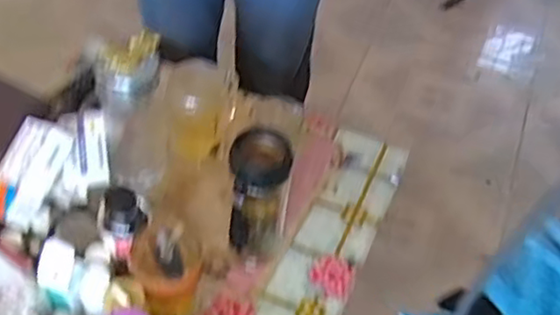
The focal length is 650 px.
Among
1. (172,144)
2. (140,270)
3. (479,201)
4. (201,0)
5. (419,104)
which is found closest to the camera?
(140,270)

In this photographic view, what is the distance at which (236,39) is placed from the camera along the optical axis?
4.030 feet

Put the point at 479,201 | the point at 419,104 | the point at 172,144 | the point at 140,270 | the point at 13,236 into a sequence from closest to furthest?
the point at 140,270
the point at 13,236
the point at 172,144
the point at 479,201
the point at 419,104

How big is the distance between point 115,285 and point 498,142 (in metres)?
1.265

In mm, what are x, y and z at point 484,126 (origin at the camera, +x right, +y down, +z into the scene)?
(539, -80, 1740)

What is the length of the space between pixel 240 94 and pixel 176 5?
9.02 inches

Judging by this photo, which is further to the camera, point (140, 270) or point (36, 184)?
point (36, 184)

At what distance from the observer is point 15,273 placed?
2.527ft

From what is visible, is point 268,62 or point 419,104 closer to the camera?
point 268,62

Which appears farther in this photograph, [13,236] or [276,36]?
[276,36]

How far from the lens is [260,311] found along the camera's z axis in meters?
0.819

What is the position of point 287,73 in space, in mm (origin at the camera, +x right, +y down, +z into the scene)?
(14, -163, 1277)

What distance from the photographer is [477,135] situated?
1722 mm

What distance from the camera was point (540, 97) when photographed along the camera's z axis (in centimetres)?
182.7

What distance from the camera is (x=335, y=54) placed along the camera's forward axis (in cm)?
189.0

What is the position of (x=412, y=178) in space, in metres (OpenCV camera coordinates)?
(0.332, 0.054, 1.652)

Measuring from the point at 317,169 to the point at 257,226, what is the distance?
8.81 inches

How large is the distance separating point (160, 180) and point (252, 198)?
0.734 feet

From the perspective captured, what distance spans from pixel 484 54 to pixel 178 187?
1350mm

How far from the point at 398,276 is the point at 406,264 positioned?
0.034 m

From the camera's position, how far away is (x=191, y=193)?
3.037 ft

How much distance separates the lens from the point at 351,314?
141.3cm

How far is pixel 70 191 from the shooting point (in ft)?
2.896
